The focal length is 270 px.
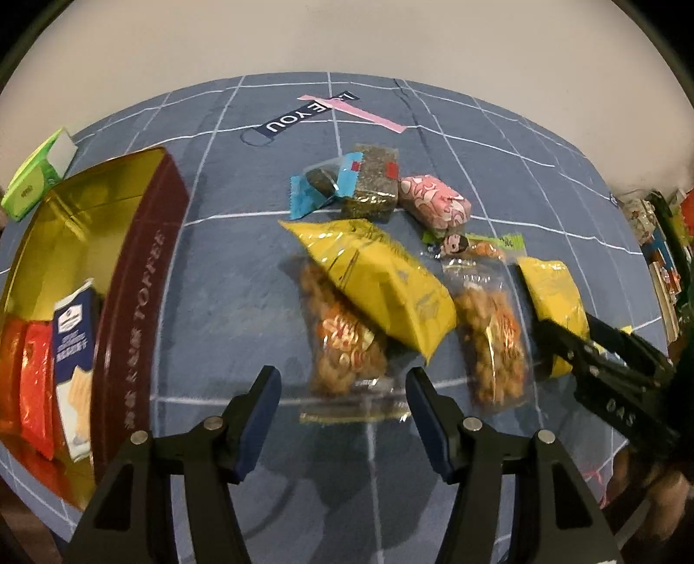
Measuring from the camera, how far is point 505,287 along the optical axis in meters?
0.174

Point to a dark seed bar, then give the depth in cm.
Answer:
[372,182], 16.3 cm

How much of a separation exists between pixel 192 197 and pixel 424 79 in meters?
0.392

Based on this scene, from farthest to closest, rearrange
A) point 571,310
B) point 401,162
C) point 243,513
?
1. point 401,162
2. point 571,310
3. point 243,513

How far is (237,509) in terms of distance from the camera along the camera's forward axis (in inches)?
4.10

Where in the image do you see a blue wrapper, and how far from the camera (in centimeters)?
[312,191], 16.8 centimeters

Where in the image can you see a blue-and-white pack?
(73,347)

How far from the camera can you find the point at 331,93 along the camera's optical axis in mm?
259

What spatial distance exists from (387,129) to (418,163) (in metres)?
0.059

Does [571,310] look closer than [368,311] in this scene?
No

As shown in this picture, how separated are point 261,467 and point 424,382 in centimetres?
9.6

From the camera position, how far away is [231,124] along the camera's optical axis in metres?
0.220

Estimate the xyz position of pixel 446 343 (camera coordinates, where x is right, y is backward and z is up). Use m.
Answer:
(0.063, -0.152, -0.027)

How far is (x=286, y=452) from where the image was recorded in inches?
4.79

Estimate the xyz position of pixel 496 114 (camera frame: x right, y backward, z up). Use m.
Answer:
(0.258, -0.309, 0.308)

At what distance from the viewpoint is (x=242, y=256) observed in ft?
0.534

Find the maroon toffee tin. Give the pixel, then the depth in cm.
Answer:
[143, 282], 12.4 cm

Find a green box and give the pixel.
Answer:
(34, 178)

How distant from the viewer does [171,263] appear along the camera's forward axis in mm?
156

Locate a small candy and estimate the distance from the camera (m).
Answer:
(459, 244), 0.165 m

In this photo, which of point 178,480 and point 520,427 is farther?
point 520,427

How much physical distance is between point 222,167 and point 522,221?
0.280 metres

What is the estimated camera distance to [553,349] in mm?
139
